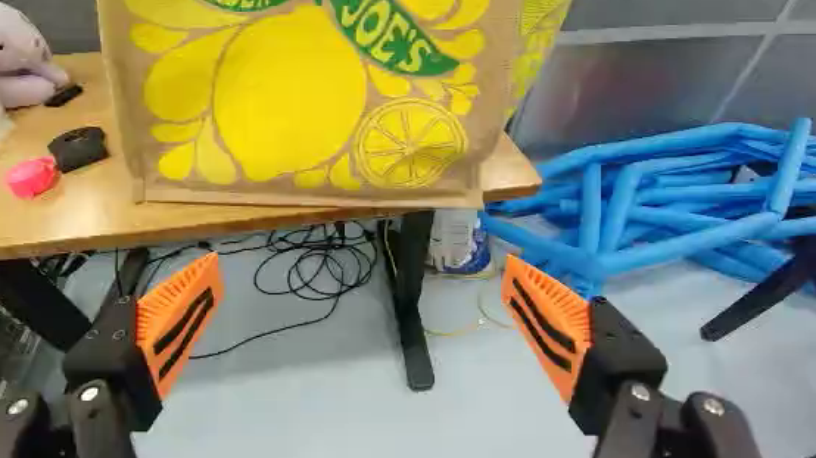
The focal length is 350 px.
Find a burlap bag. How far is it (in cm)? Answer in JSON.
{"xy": [296, 103], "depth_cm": 40.1}
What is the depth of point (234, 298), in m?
1.15
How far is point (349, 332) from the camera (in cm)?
105.7
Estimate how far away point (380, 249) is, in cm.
129.0
